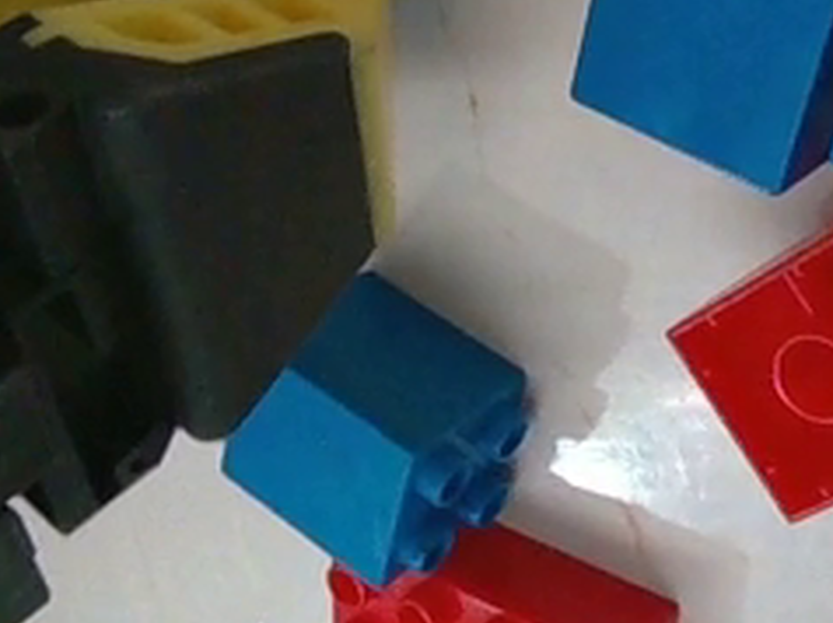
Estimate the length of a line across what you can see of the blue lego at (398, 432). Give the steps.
True size ≈ 4.4 cm
Endpoints: (312, 544), (473, 337)
Size in pixels = sqrt((473 - 312)^2 + (544 - 337)^2) = 262 px
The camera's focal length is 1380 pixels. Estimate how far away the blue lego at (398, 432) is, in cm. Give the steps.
Distance from the camera = focal length * true size / size in pixels = 1380 * 4.4 / 262 = 23.2 cm
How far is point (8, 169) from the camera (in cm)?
14.5
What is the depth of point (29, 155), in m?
0.15
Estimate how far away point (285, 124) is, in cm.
17.0
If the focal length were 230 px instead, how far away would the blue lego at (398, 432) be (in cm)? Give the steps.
Distance from the camera = focal length * true size / size in pixels = 230 * 4.4 / 262 = 3.9 cm
